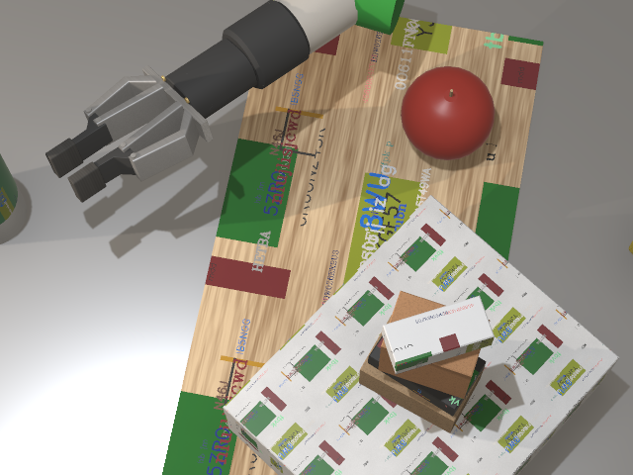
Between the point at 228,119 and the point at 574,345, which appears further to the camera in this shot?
the point at 228,119

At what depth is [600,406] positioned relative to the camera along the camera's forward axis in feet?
4.189

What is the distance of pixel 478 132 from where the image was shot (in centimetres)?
129.4

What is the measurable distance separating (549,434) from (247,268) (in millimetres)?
292

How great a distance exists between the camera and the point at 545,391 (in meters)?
1.200

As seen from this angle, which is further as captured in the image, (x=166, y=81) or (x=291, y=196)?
(x=291, y=196)

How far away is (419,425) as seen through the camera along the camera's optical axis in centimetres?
119.2

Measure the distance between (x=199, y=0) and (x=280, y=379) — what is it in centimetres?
38.1

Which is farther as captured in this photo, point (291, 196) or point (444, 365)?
point (291, 196)

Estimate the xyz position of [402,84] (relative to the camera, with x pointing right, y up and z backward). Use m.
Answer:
(0.074, 0.133, -1.369)

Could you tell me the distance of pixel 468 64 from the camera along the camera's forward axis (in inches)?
54.10

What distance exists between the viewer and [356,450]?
3.892ft

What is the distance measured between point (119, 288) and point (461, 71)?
1.104ft

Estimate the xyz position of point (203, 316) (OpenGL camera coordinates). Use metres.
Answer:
(-0.094, -0.065, -1.303)

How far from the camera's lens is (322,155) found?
53.06 inches

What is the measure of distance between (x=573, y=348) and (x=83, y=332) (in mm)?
400

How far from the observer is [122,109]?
3.973 ft
